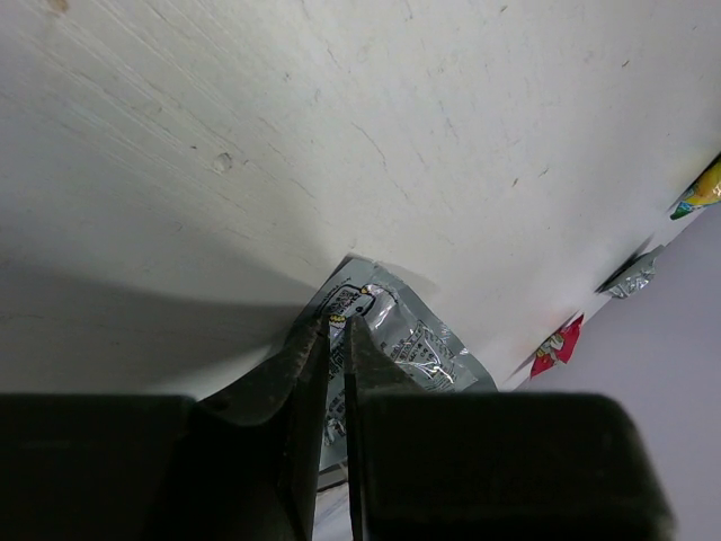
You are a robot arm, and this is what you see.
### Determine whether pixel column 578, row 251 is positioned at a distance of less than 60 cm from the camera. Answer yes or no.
yes

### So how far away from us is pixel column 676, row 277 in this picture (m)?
0.732 m from the camera.

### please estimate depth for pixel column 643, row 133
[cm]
22.8 cm.

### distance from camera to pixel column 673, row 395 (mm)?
Maybe 704 mm.

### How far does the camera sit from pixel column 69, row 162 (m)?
Somewhere near 0.066 m.

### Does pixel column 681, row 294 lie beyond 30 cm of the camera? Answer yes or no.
yes

